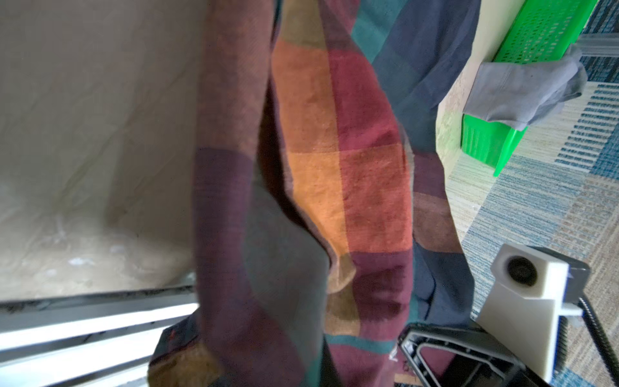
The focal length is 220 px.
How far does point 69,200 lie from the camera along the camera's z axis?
96mm

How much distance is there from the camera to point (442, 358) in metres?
0.16

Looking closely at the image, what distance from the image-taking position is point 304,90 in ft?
0.33

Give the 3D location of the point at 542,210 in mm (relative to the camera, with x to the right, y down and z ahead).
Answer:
(623, 55, 548)

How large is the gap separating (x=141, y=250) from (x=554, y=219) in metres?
0.83

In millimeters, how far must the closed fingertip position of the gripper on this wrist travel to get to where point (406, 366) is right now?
133

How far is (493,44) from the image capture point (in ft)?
1.41

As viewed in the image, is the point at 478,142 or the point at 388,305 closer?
the point at 388,305

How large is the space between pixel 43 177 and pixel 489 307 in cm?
31.1

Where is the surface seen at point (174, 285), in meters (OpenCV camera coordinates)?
(-0.085, 0.064, 0.151)

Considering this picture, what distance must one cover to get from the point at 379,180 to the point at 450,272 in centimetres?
12.1

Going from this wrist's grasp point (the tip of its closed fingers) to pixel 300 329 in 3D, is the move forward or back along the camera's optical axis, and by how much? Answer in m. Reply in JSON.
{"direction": "back", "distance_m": 0.019}

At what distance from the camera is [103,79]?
0.289 feet

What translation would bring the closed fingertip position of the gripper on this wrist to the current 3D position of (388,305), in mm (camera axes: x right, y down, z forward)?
(46, 4, 13)

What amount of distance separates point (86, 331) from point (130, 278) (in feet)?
0.12

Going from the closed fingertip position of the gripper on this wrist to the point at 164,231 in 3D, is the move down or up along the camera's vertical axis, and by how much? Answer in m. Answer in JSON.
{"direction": "up", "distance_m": 0.026}

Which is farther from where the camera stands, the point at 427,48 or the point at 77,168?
the point at 427,48

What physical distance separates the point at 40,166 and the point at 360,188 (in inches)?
5.41

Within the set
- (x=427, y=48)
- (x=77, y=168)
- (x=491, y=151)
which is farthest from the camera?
(x=491, y=151)

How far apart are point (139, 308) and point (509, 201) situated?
0.82 m

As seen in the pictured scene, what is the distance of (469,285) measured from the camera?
0.17m

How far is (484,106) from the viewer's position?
423 millimetres

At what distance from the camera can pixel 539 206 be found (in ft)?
1.81

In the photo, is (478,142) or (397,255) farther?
(478,142)

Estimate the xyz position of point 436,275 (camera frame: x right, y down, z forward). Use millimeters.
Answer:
(110, 65, 170)

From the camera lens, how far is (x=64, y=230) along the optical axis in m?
0.10

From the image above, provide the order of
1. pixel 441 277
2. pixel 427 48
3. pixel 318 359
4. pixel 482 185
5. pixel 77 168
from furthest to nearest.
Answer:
pixel 482 185, pixel 427 48, pixel 441 277, pixel 77 168, pixel 318 359
